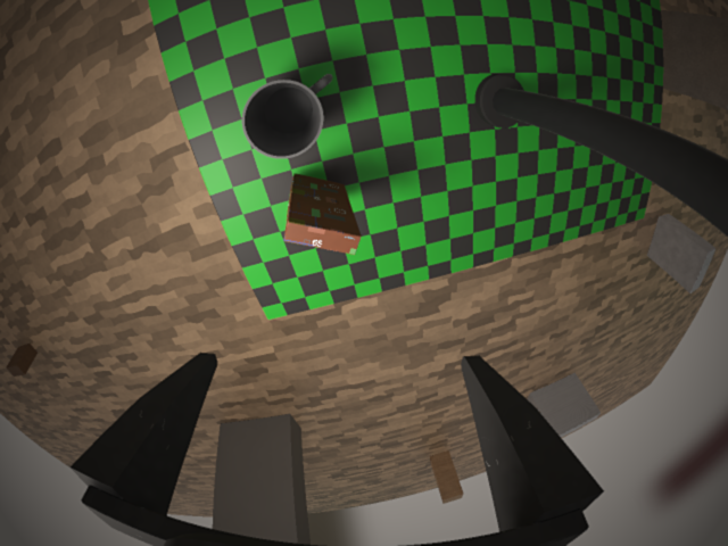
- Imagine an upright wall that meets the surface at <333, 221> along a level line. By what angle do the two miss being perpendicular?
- About 90 degrees
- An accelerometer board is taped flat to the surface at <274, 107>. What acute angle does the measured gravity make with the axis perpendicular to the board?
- About 0 degrees
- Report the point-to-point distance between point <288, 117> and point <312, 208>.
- About 15.8 cm
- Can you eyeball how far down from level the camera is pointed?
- About 54 degrees
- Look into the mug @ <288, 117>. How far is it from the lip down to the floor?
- About 11.3 cm
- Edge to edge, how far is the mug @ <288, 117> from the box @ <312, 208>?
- About 5.1 cm
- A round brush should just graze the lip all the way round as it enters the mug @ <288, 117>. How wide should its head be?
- About 8.3 cm
